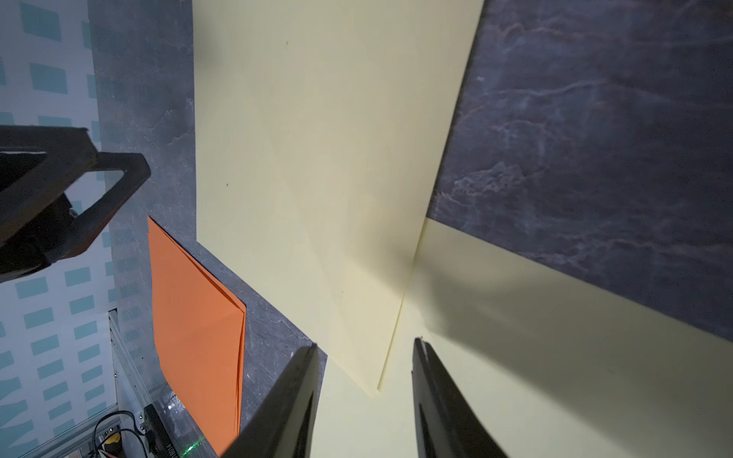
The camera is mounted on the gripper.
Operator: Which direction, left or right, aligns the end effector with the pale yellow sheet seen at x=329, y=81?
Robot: Left
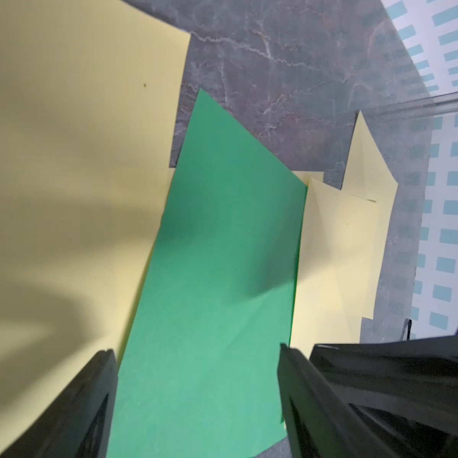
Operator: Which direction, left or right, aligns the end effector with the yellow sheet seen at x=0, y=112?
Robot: Left
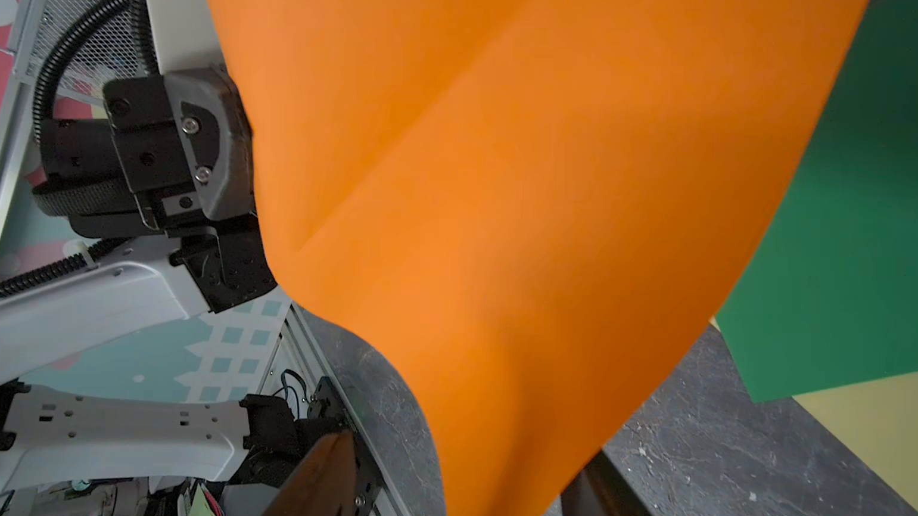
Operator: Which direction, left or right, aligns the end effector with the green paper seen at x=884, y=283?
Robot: Right
